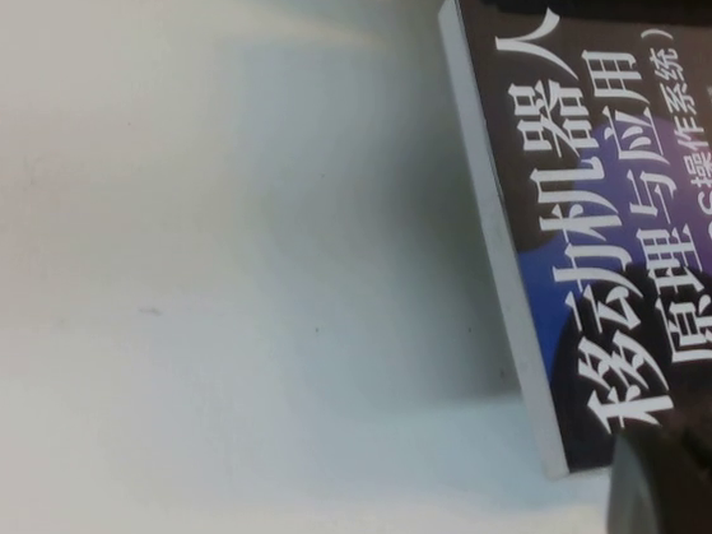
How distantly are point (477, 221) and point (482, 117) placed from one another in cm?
6.8

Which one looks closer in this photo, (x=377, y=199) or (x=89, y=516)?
(x=89, y=516)

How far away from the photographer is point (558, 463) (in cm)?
24.6

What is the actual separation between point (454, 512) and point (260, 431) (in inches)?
3.07

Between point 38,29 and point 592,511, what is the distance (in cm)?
29.2

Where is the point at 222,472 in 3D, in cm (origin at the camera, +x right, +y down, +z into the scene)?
(-4.6, 7.1, 26.7)

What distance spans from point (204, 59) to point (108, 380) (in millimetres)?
147

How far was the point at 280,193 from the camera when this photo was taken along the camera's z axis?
0.321 meters

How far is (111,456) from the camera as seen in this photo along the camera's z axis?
0.259 m

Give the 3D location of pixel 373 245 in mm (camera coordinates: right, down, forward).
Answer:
(7, -9, 323)

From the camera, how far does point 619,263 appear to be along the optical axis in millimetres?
277

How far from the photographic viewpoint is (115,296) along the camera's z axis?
0.282m

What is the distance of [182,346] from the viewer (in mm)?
282

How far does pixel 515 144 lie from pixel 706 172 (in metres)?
0.084

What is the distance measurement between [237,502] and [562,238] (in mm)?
146

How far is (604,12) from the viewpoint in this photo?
324 mm

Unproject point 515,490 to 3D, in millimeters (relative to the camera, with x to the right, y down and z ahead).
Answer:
(61, 86, 294)

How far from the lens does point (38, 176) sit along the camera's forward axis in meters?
0.292

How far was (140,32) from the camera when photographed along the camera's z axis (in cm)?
33.2
